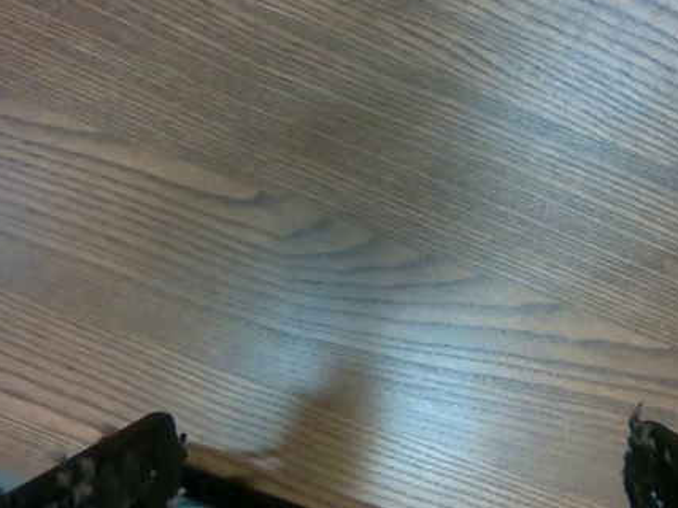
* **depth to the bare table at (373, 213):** 0.288 m
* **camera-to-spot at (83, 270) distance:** 0.336 m
